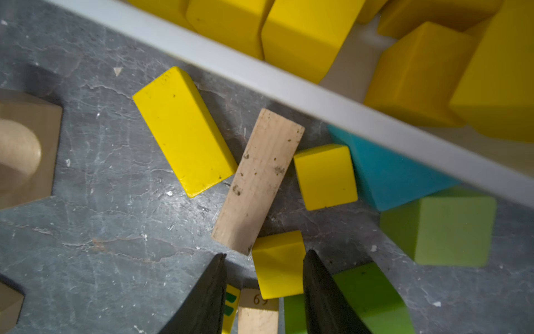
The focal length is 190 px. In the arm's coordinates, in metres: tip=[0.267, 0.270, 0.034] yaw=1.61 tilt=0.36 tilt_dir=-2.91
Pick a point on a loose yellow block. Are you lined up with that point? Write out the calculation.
Loose yellow block: at (278, 272)
Going straight down, the gripper lands at: (265, 254)
Error right in the picture ≈ 0.008 m
Error up in the picture ≈ -0.009 m
Picture right, in the arm's axes = (cos(yaw), sin(yaw)) = (cos(1.61), sin(1.61)) = (-0.039, 0.999)
Picture up, in the arm's axes = (-sin(yaw), cos(yaw)) = (-0.999, -0.039)
Move = error right · picture right + error up · picture up = 0.008 · (-0.039, 0.999) + (-0.009) · (-0.999, -0.039) = (0.009, 0.008) m
Goal = tip + move = (0.267, 0.270) + (0.009, 0.008) = (0.276, 0.278) m
Length of the move = √(0.009² + 0.008²) = 0.012 m
Lined up (within 0.02 m)? 0.012 < 0.02, so yes
